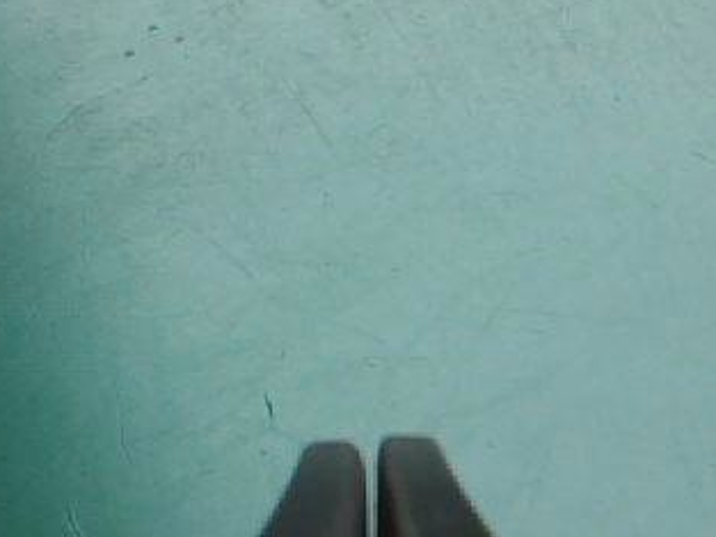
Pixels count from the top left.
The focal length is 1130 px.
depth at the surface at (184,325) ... 0.309 m.
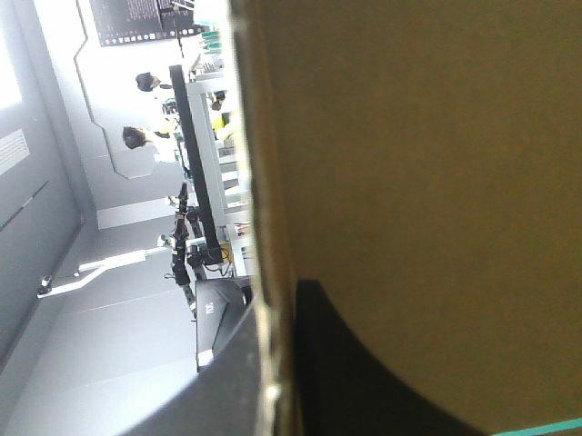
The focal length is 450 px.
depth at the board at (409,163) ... 0.145 m.
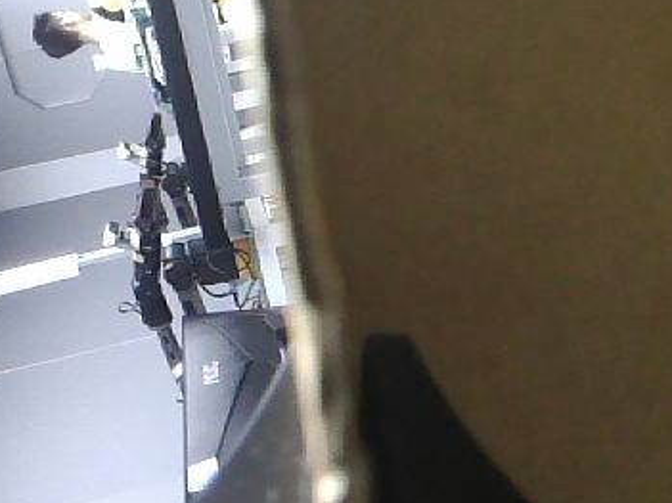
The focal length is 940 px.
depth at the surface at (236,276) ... 2.269 m.
